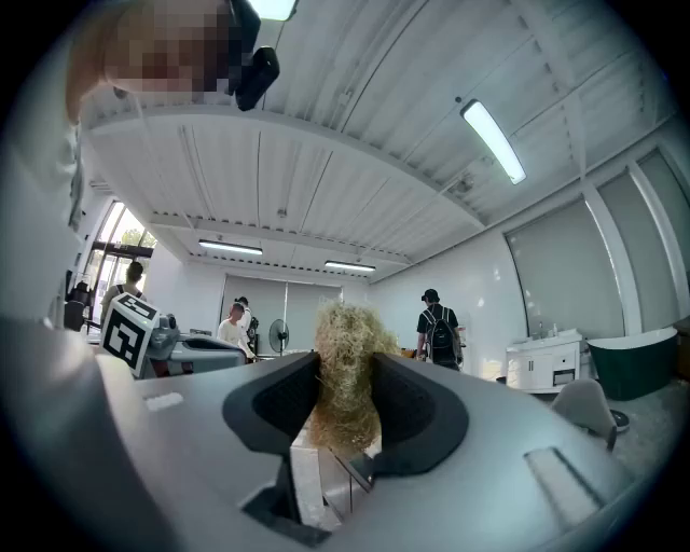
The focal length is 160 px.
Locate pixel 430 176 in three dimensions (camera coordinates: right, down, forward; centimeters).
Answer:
(97.1, -113.6, 161.9)

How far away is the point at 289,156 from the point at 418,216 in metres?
1.959

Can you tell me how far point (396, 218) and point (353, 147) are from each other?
143.4cm

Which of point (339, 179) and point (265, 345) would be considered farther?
point (265, 345)

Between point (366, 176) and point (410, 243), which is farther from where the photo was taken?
point (410, 243)

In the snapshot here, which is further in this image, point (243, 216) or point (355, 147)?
point (243, 216)

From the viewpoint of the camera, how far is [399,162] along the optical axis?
4.677ft

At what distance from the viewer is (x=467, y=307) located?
2.506 m

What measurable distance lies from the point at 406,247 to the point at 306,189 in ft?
7.773

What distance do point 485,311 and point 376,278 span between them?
10.214 feet

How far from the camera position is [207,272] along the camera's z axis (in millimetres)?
3483

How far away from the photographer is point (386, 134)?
1.189 meters

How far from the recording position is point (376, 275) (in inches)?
192.67

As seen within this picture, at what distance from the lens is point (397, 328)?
13.093ft

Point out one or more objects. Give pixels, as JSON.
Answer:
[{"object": "scrubber", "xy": [345, 368]}]

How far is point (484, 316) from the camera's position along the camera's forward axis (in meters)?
2.198

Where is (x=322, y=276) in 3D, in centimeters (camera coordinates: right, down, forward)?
(-73.6, 10.1, 476.7)

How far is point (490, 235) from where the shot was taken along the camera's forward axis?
2253mm
